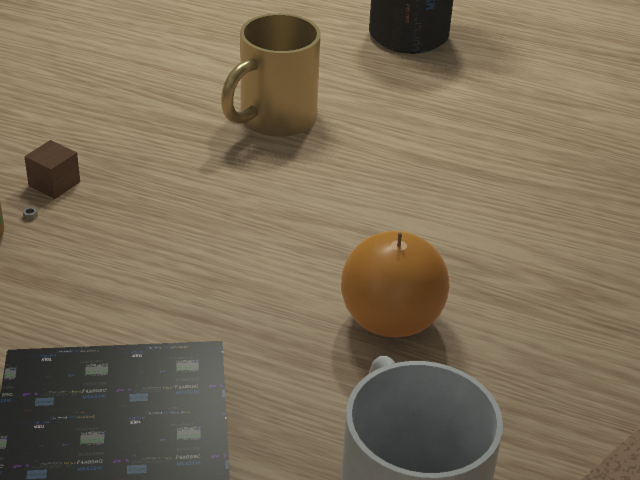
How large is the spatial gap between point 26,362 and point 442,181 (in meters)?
0.37

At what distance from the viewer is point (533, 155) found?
100.1cm

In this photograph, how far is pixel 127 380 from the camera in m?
0.76

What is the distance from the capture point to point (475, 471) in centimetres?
59.7

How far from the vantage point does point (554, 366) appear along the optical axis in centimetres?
80.7

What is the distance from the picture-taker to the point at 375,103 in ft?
3.46

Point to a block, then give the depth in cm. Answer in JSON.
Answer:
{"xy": [52, 169], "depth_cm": 91.2}

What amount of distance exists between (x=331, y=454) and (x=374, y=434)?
72mm

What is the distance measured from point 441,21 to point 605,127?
18.5 centimetres

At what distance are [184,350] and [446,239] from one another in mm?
237

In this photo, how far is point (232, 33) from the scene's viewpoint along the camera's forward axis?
1.14 metres

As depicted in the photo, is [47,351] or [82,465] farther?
[47,351]

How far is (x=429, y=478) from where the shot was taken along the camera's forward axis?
58.9 cm

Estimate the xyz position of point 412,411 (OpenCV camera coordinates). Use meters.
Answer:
(0.052, 0.097, 0.672)

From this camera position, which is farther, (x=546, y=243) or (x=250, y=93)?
(x=250, y=93)

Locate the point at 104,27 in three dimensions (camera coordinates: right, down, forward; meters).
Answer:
(-0.206, -0.203, 1.141)

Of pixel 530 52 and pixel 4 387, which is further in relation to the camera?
pixel 530 52

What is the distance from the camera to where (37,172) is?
92.4cm
